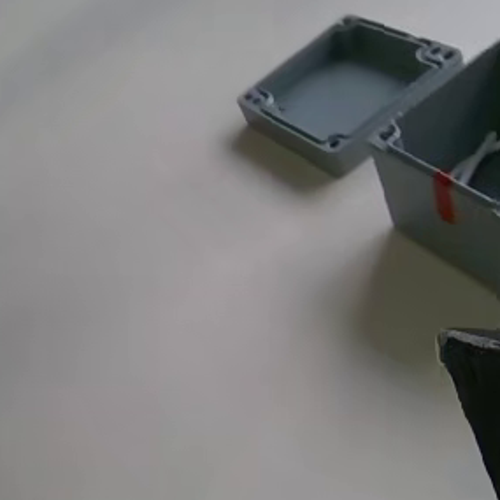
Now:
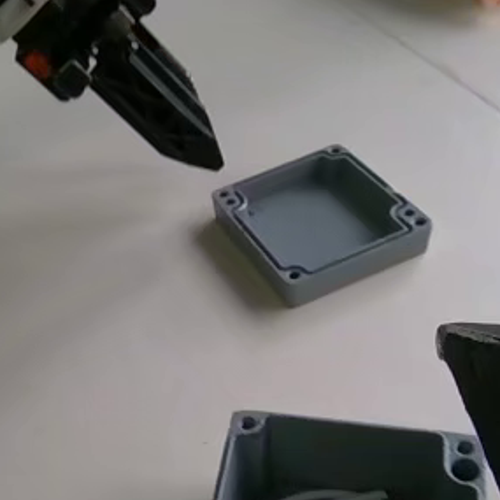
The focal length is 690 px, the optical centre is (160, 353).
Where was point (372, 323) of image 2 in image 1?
hidden
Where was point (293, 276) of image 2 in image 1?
[334, 144]
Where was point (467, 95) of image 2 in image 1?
out of view
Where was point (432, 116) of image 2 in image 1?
out of view
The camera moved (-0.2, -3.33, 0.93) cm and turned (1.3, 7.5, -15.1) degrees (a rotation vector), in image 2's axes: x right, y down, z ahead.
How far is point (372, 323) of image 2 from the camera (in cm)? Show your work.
In image 1: hidden, so can't triangulate
Estimated depth ≈ 29.5 cm
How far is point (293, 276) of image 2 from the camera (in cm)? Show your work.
In image 1: (334, 144)
Lens distortion: small
Without the rotation = (334, 144) rotated by (-1.3, -7.5, 15.1) degrees = (285, 205)
Shift in y = 205 - 276 = -71 px
Pixels from centre = 205 - 353 = -148 px
Depth = (focal length × move down - pixels from centre × move ahead) / shift = (690 × (-3.33) - (-148) × 0.93) / (-71) = (-2297.7 - (-137.64)) / (-71) = -2160.06 / (-71) = 30.4 cm
